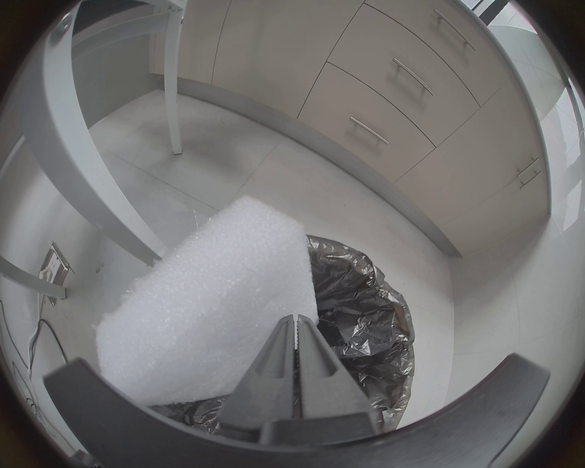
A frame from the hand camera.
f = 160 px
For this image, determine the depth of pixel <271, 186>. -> 457 mm
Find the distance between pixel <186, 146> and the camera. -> 401 mm
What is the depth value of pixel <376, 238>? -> 551 mm
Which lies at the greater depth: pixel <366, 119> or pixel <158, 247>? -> Pixel <366, 119>
